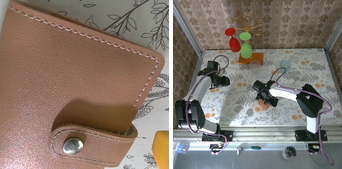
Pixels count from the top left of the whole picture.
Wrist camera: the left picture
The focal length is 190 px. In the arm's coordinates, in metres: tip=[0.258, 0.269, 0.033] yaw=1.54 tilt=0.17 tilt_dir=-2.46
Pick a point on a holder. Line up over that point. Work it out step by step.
Holder: pixel (65, 99)
Going straight down, the gripper lands at: (59, 142)
Gap right in the picture ≈ 0.003 m
Gap up in the picture ≈ 0.022 m
Picture right, in the arm's axes = (cos(yaw), sin(yaw)) = (cos(1.54), sin(1.54)) = (0.031, 1.000)
Picture up, in the arm's axes = (-sin(yaw), cos(yaw)) = (-1.000, 0.031)
Move = gap right × picture right + gap up × picture up = 0.003 × (0.031, 1.000) + 0.022 × (-1.000, 0.031) = (-0.022, 0.004) m
New position = tip + move = (0.258, 0.269) + (-0.022, 0.004) = (0.236, 0.273) m
Length of the move = √((-0.022)² + 0.004²) = 0.022 m
Lined up already (within 0.02 m)? 0.022 ≥ 0.02, so no
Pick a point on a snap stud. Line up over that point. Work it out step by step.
Snap stud: pixel (73, 146)
Going straight down, the gripper lands at: (59, 142)
Gap right in the picture ≈ 0.007 m
Gap up in the picture ≈ -0.001 m
Picture right, in the arm's axes = (cos(yaw), sin(yaw)) = (cos(1.54), sin(1.54)) = (0.031, 1.000)
Picture up, in the arm's axes = (-sin(yaw), cos(yaw)) = (-1.000, 0.031)
Move = gap right × picture right + gap up × picture up = 0.007 × (0.031, 1.000) + (-0.001) × (-1.000, 0.031) = (0.001, 0.007) m
New position = tip + move = (0.258, 0.269) + (0.001, 0.007) = (0.259, 0.276) m
Length of the move = √(0.001² + 0.007²) = 0.007 m
Lined up already (within 0.02 m)? 0.007 < 0.02, so yes
